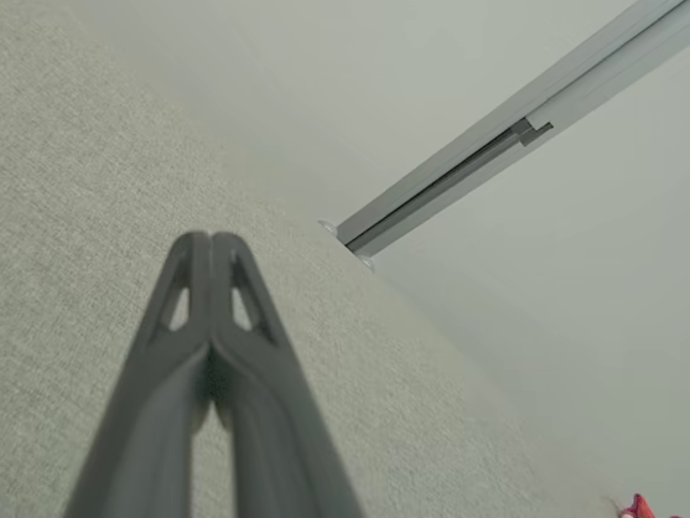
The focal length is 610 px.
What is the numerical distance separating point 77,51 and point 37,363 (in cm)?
22.0

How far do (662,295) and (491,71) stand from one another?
37.6 cm

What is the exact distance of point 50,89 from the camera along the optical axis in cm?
29.1

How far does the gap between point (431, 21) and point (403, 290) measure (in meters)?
0.361

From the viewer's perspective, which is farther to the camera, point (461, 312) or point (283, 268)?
point (461, 312)

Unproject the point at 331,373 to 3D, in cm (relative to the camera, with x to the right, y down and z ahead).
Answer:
(-0.8, 6.0, 33.2)

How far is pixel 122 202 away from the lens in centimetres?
28.1

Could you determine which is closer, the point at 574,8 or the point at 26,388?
the point at 26,388

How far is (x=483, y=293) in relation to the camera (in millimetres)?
859

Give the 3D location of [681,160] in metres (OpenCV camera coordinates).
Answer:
(0.367, -0.111, 0.740)

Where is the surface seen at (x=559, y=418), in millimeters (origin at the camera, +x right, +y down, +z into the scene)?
(305, 230, 977)

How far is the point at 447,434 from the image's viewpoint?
40.3cm

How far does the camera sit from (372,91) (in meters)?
0.697

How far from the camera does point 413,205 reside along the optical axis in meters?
0.793

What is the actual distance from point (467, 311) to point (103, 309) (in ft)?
2.281

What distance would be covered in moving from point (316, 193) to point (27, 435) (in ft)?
2.005

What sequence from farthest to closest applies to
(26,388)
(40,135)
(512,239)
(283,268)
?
(512,239) → (283,268) → (40,135) → (26,388)

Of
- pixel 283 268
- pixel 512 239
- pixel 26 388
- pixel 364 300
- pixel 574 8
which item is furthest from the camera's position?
pixel 512 239

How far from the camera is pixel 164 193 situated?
313 mm

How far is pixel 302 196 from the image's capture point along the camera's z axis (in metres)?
0.775

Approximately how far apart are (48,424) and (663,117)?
0.709 m

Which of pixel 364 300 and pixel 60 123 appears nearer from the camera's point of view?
pixel 60 123

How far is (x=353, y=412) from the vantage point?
0.328m
